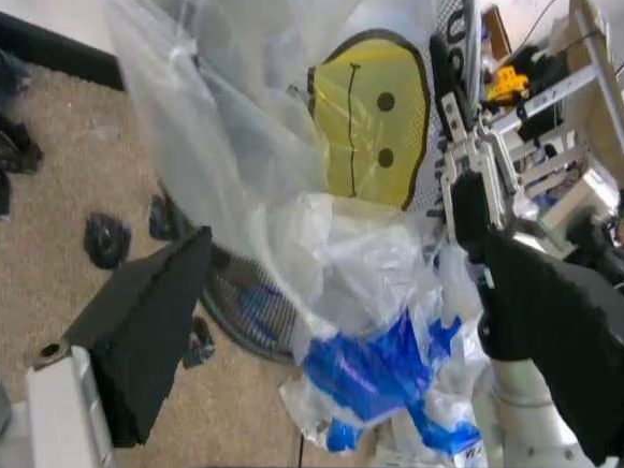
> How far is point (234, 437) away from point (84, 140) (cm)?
Best guess: 39.3 centimeters.
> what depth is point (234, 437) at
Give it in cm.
The camera is 53.9 centimeters from point (234, 437).
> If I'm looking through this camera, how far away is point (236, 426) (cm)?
54.6 centimeters or so.
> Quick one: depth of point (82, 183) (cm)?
Its depth is about 47.1 centimeters.
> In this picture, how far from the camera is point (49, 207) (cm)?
43.5 centimeters.
